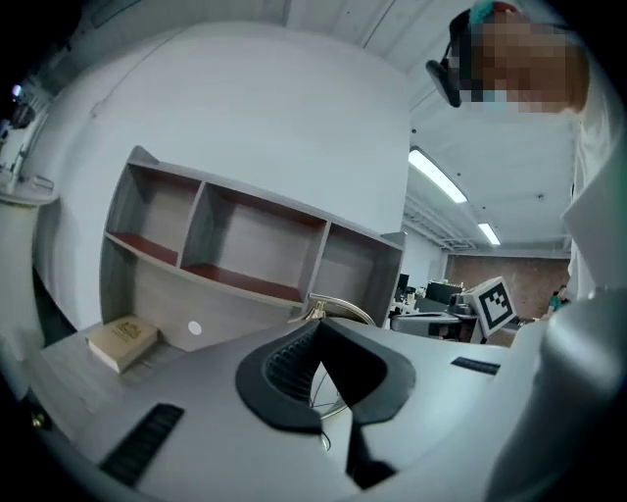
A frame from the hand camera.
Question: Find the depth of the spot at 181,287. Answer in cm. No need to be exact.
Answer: 38 cm

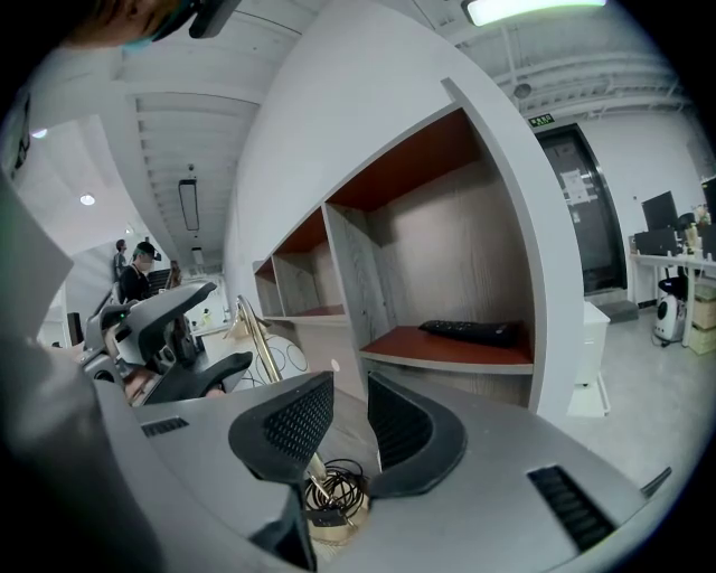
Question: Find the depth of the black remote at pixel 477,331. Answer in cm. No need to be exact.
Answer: 20 cm

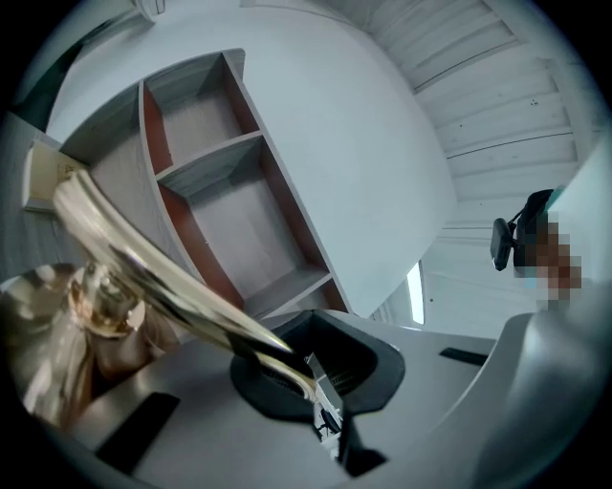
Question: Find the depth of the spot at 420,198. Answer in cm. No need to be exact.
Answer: 70 cm

